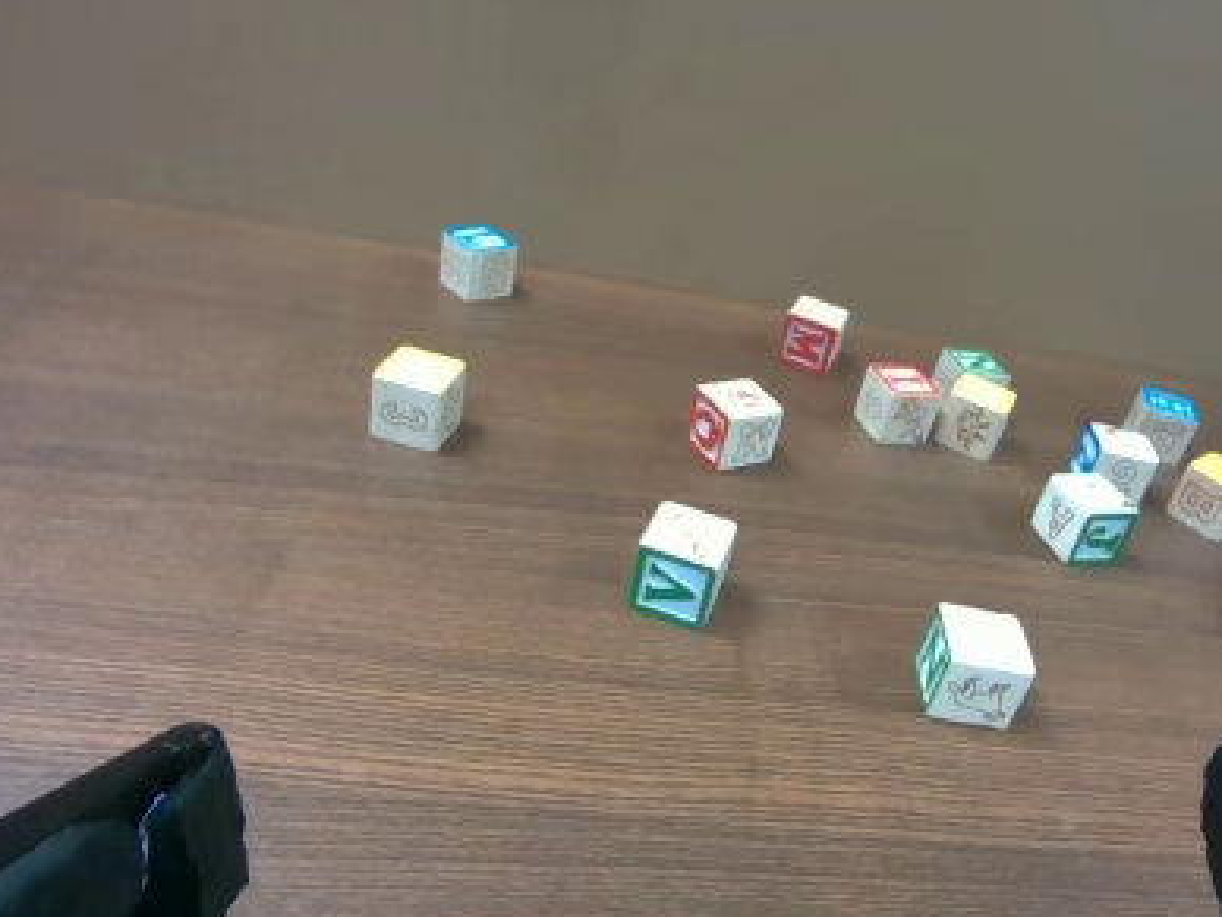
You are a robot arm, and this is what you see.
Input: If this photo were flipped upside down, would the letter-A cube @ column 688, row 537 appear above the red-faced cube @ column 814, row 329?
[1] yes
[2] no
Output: 1
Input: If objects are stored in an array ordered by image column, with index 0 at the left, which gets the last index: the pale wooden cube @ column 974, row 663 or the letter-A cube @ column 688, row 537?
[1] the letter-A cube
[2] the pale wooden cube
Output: 2
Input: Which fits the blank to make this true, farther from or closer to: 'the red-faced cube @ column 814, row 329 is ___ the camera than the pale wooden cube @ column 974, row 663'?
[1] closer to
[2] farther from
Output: 2
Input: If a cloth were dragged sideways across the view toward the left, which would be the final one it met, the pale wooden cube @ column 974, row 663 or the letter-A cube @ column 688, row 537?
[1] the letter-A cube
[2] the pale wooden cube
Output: 1
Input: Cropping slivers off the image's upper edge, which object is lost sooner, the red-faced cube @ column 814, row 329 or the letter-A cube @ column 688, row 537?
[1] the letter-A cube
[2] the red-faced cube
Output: 2
